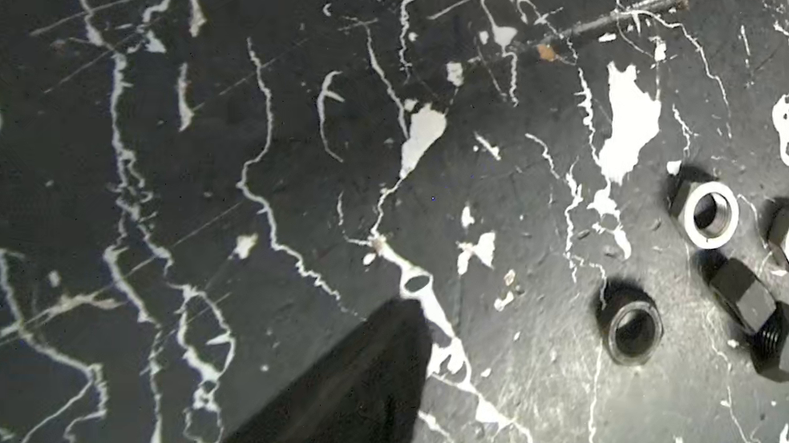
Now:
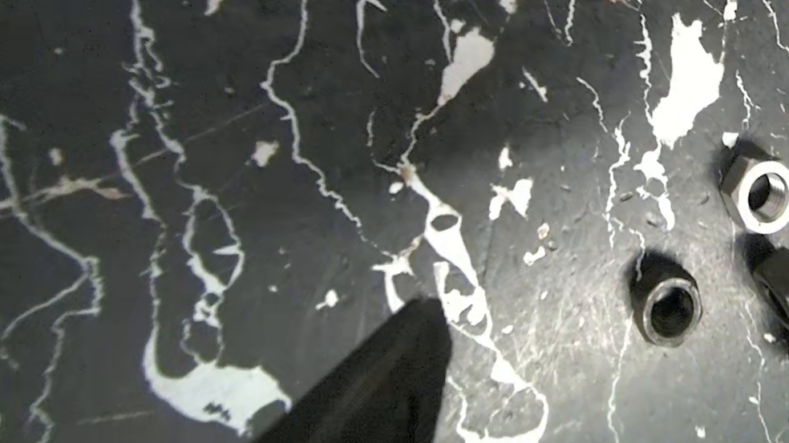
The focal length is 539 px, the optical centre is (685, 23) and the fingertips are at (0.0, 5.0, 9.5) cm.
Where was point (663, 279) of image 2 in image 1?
[623, 304]
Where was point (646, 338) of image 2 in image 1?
[615, 360]
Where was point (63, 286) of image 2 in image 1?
[71, 395]
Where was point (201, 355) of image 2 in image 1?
[203, 439]
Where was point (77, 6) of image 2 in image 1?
[63, 140]
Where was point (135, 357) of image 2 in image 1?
out of view
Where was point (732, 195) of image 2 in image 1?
[679, 218]
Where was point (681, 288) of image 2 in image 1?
[642, 310]
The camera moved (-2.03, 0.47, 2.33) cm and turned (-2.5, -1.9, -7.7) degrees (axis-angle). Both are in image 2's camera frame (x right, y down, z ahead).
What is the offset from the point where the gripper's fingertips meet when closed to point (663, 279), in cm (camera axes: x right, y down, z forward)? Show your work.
In image 1: (623, 304)
Lens distortion: small
Corrected for the turn = (623, 304) rotated by (2.5, 1.9, 7.7) degrees = (608, 264)
Shift in x = 608 - 663 = -55 px
Pixels from centre = 608 - 685 = -77 px
Depth = (focal length × move right - pixels from centre × move ahead) / shift = (539 × (-2.03) - (-77) × 2.33) / (-55) = (-1094.17 - (-179.41)) / (-55) = -914.76 / (-55) = 16.6 cm
Right of the camera ≈ -0.7 cm
Down from the camera ≈ 7.4 cm
Offset = (right, down, depth) - fingertips = (-0.7, 7.4, 16.6) - (0.0, 5.0, 9.5) = (-0.7, 2.4, 7.1) cm
Between the fingers? no
